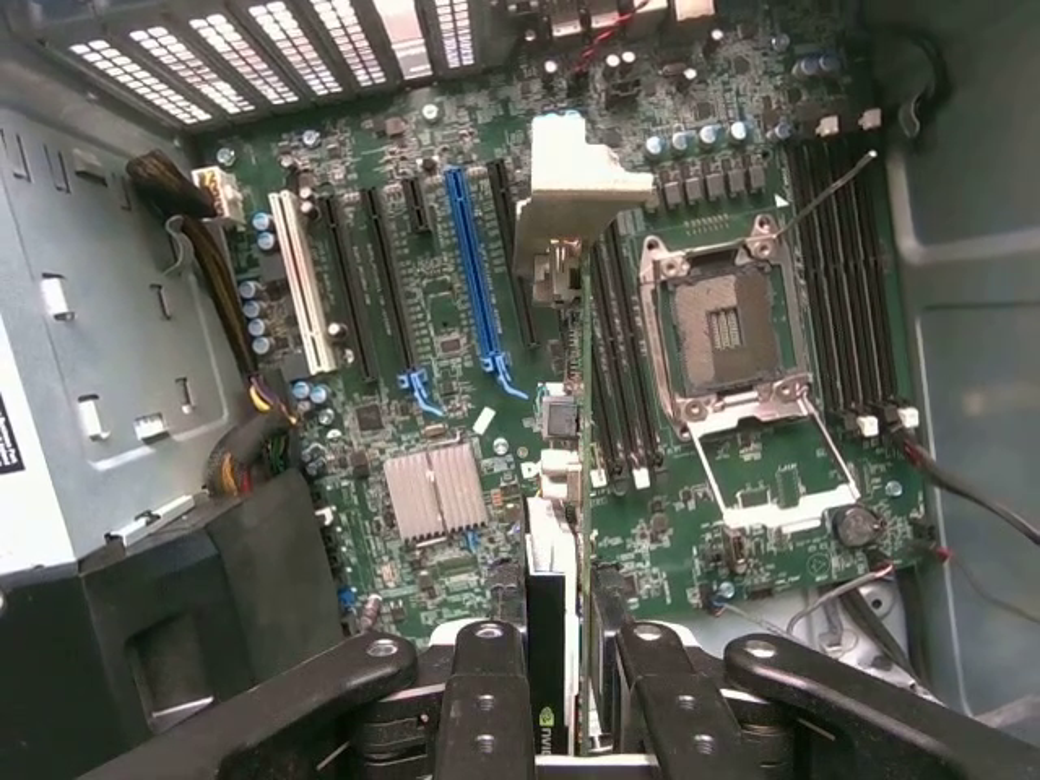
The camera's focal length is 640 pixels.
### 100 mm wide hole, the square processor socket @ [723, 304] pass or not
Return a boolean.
True

